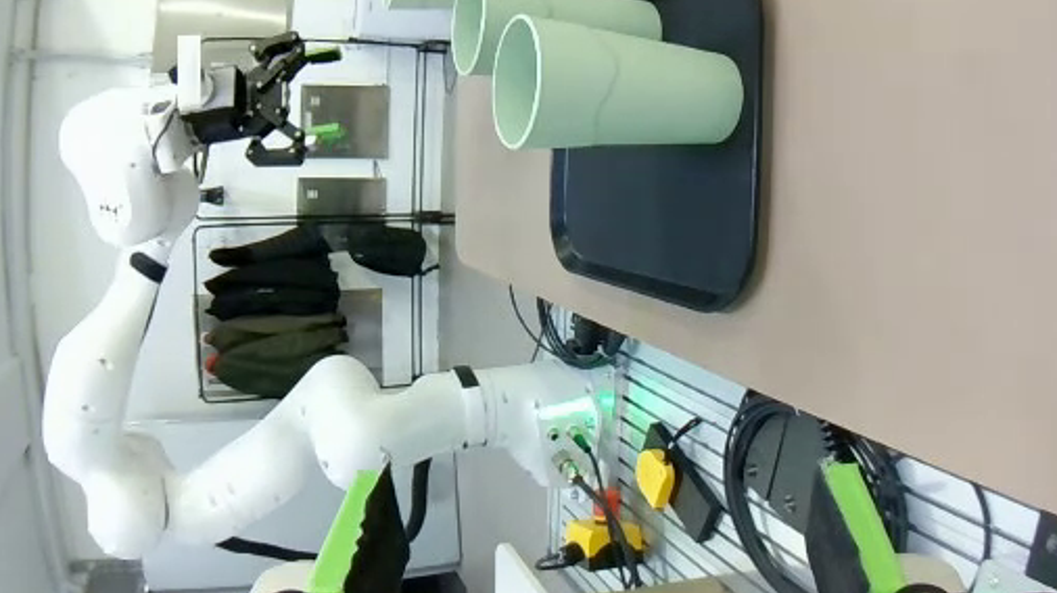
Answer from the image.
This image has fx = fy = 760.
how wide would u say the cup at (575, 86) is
About 0.071 m
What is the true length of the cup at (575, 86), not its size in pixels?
About 0.171 m
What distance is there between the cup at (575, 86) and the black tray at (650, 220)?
About 0.210 m
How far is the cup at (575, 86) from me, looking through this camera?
About 0.448 m
